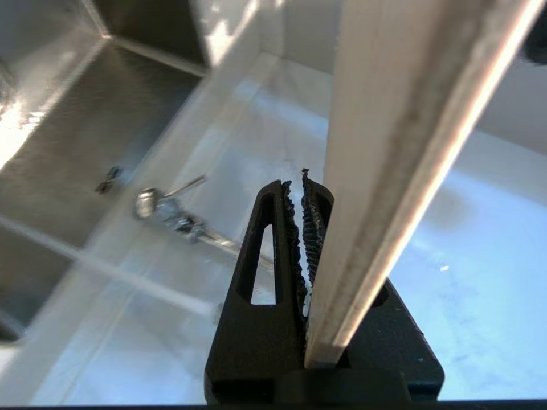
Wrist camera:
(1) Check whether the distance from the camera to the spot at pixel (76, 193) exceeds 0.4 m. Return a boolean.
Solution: True
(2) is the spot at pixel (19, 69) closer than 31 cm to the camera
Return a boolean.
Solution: False
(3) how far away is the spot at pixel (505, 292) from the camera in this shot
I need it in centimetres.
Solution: 59.0 cm.
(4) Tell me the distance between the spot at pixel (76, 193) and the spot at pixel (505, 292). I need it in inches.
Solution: 27.4 in.
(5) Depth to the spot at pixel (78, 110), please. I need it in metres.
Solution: 0.602 m.
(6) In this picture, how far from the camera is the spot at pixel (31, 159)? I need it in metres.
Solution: 0.567 m.
